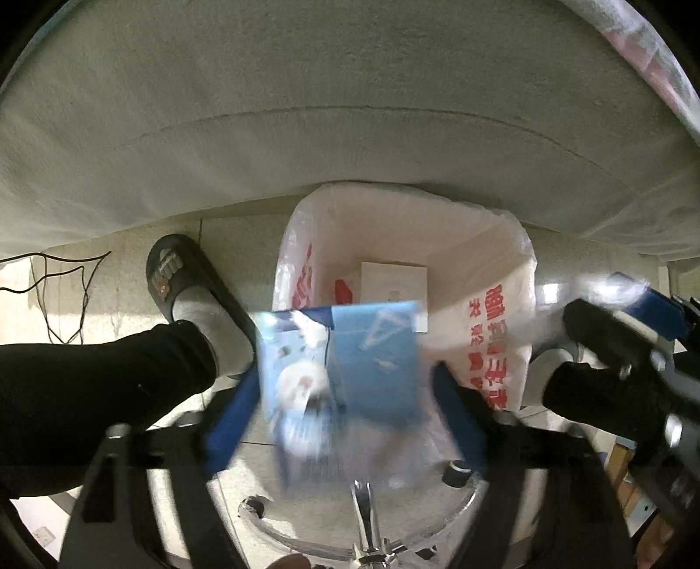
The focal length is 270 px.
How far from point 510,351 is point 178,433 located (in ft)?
0.880

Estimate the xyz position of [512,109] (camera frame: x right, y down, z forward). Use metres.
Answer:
(0.070, -0.078, 0.077)

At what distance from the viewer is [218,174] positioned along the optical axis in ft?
0.475

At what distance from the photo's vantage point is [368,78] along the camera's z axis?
72 millimetres

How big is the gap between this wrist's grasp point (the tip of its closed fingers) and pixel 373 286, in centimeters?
25.6

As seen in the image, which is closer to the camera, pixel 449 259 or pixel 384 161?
pixel 384 161

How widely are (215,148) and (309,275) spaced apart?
0.156 metres

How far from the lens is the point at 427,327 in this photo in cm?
38.5

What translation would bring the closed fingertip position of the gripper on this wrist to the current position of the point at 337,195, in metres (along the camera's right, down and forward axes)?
(-0.007, -0.112, 0.070)

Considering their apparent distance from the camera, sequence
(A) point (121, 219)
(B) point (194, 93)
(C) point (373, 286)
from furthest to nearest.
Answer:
(C) point (373, 286)
(A) point (121, 219)
(B) point (194, 93)

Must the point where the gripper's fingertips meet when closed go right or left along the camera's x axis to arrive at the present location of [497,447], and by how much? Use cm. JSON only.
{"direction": "right", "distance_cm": 4.6}

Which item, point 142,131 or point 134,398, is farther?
point 134,398

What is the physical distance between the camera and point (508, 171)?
0.454 ft

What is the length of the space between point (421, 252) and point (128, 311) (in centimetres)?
53.4

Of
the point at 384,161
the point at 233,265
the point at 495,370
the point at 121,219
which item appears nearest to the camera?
the point at 384,161

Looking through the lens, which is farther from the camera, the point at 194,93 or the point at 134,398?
the point at 134,398

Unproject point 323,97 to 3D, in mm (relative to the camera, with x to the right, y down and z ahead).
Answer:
(-9, -76, 84)

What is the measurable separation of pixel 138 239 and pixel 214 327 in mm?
305

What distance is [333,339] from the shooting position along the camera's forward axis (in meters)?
0.087

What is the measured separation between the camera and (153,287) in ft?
1.118

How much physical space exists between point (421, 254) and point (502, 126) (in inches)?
9.54

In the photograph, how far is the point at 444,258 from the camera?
32.0 cm

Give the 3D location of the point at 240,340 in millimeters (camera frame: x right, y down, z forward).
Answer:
(-149, 65, 352)

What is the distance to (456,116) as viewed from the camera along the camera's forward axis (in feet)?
0.301

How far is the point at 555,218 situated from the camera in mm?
203

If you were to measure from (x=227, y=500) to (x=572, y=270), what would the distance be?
90.2cm

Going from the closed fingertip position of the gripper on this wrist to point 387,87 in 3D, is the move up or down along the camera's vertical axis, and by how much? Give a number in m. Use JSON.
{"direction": "up", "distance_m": 0.111}
